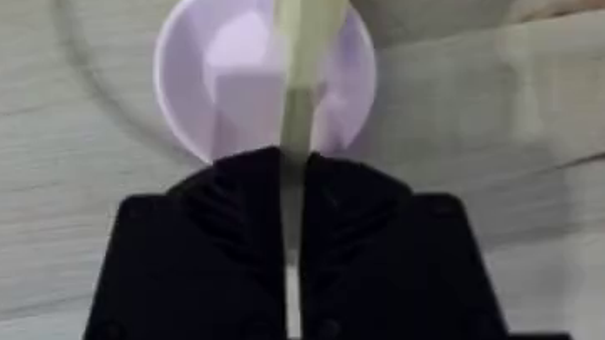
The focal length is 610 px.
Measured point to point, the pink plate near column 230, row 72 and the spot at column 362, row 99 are 4.9cm apart.
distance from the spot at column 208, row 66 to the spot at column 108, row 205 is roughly 7.4cm
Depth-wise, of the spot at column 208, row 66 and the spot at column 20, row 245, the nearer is the spot at column 208, row 66.
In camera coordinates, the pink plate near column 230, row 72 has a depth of 22.2cm.
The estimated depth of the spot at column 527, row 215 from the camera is 25.4cm.
